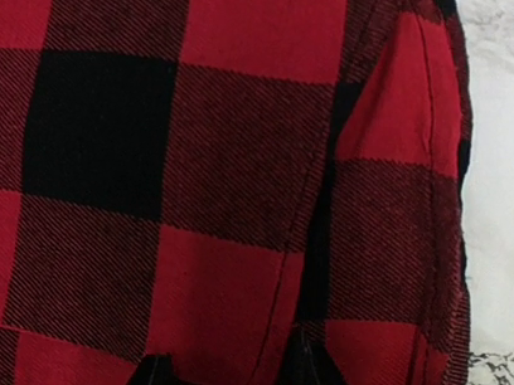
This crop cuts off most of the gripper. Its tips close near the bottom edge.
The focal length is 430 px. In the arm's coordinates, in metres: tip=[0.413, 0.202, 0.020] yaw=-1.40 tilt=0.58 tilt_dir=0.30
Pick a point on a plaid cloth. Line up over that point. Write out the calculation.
Plaid cloth: pixel (124, 137)
Spot straight below the gripper: (221, 372)
Error right in the picture ≈ -0.023 m
Error up in the picture ≈ 0.056 m
Picture right, in the arm's axes = (cos(yaw), sin(yaw)) = (cos(-1.40), sin(-1.40)) = (0.170, -0.985)
Picture up, in the arm's axes = (-sin(yaw), cos(yaw)) = (0.985, 0.170)
Move = error right * picture right + error up * picture up = -0.023 * (0.170, -0.985) + 0.056 * (0.985, 0.170) = (0.051, 0.032) m
Goal = tip + move = (0.413, 0.202) + (0.051, 0.032) = (0.464, 0.234) m
Distance to move = sqrt(0.051^2 + 0.032^2) = 0.060 m
Lined up already (within 0.02 m)? 0.060 >= 0.02, so no
